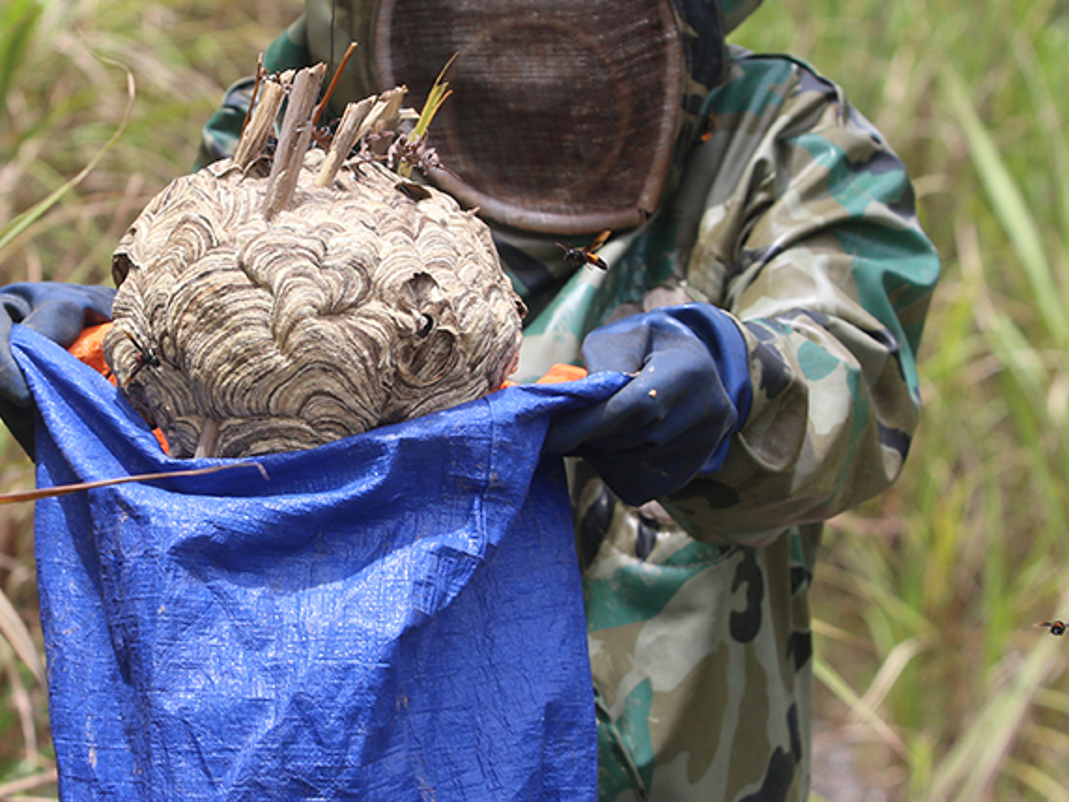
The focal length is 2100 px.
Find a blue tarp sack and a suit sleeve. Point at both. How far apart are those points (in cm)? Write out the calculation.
Blue tarp sack: pixel (316, 733), depth ≈ 146.8 cm
Suit sleeve: pixel (815, 318), depth ≈ 176.5 cm
Offset in the image plane ≈ 51.1 cm
Depth offset = 176.5 − 146.8 = 29.7 cm
Distance = √(offset in the image plane² + depth offset²) = √(51.1² + 29.7²) = 59.1 cm
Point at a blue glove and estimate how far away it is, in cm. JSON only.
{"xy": [660, 401], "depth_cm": 154.2}
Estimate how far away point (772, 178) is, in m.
1.920
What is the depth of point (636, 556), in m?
1.907
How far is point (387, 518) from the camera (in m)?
1.526
